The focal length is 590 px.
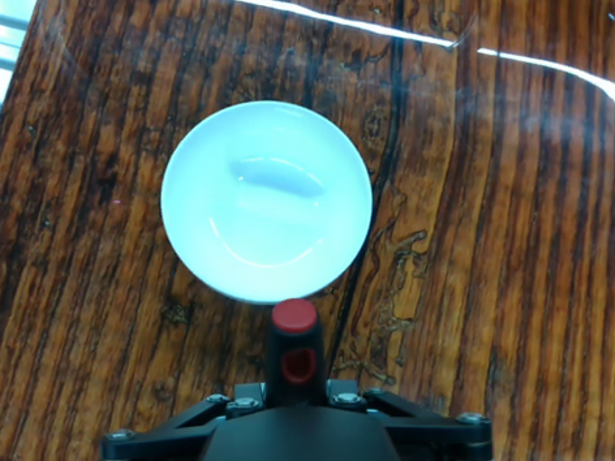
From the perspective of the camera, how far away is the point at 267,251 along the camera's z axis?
19.09 inches

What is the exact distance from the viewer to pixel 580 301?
51.5cm

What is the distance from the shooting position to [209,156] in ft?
1.529

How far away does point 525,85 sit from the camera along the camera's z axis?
55.8cm

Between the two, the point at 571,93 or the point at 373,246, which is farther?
the point at 571,93

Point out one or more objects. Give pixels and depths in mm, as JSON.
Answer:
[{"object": "small white bowl", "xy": [269, 201], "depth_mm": 496}]

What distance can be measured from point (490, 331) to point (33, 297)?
378 millimetres

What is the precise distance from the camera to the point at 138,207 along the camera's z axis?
0.495 m

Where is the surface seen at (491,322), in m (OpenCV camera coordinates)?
(0.157, 0.078, 0.502)

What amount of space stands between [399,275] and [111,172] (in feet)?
0.855

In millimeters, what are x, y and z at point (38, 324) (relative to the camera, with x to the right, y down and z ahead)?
(-214, 75, 468)

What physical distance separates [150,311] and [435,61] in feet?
1.124

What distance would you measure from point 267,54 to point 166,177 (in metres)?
0.179

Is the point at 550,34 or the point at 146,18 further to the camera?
the point at 550,34

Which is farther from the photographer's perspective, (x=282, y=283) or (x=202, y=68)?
(x=202, y=68)

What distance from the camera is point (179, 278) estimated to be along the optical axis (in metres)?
0.486

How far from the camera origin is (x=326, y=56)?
545 mm

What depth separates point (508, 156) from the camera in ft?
1.770
